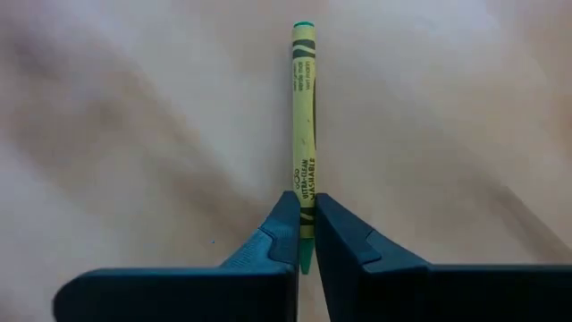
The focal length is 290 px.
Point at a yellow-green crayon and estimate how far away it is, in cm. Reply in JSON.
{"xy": [304, 116], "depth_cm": 10.4}
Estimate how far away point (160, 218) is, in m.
0.12
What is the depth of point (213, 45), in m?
0.12
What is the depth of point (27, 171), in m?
0.12
